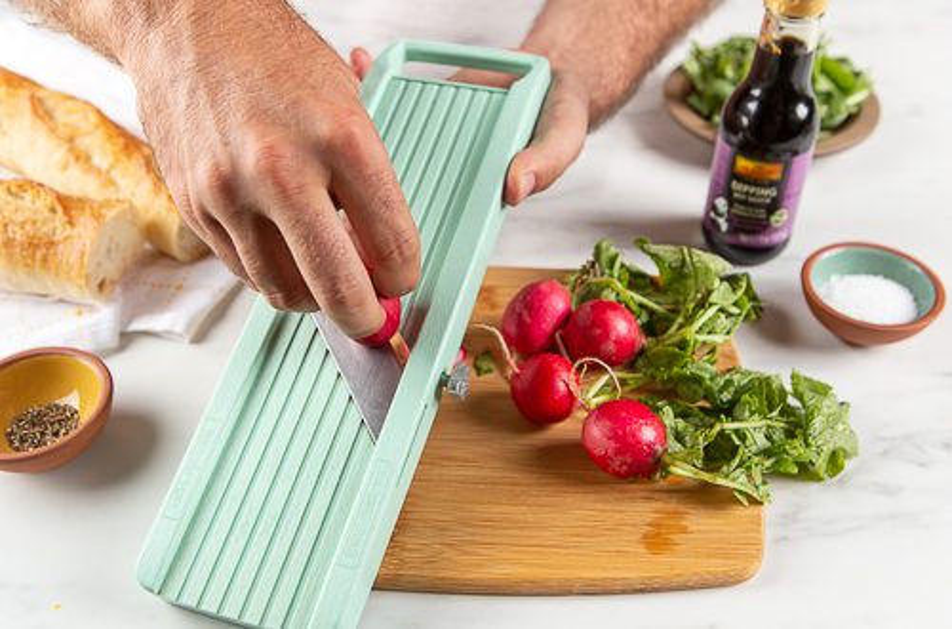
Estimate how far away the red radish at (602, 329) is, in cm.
64.3
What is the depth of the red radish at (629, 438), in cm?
59.1
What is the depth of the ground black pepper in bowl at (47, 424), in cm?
62.2
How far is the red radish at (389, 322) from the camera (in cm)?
57.8
